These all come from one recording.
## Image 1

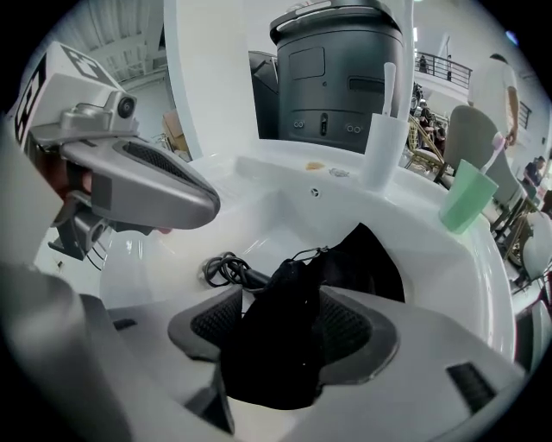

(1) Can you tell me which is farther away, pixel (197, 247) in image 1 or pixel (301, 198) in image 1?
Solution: Pixel (301, 198) in image 1
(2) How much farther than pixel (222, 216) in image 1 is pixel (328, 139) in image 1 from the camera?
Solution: Approx. 8.5 in
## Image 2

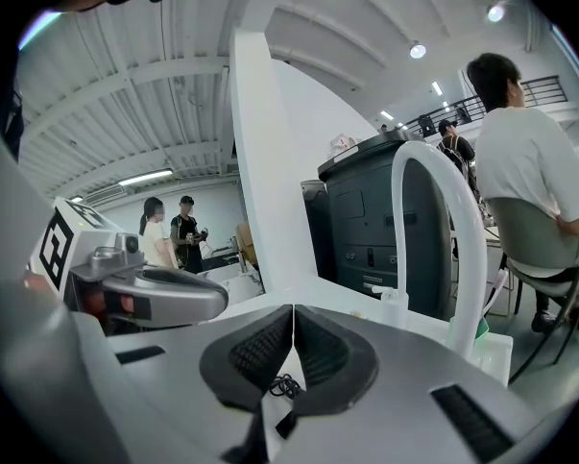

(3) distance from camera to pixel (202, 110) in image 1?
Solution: Approx. 11.4 in
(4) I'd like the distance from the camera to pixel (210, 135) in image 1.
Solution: Approx. 13.7 in
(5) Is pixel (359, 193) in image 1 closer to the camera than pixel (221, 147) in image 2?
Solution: Yes
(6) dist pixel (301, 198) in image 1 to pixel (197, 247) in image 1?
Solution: Approx. 9.1 in
